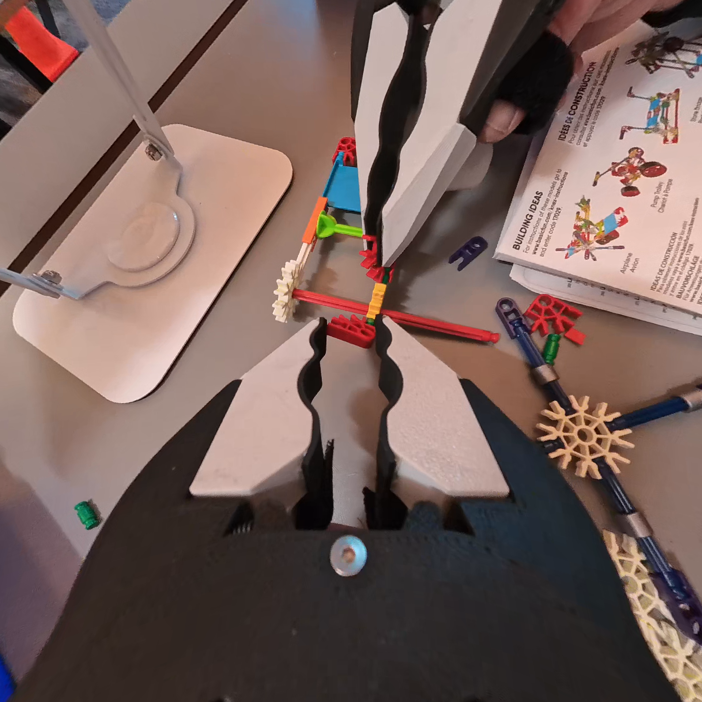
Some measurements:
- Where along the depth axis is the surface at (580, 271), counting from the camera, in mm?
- 153 mm
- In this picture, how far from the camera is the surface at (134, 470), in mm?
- 187 mm
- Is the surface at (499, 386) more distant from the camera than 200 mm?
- no
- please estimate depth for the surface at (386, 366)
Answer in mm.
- 107 mm
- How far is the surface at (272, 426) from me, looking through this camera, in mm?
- 78 mm
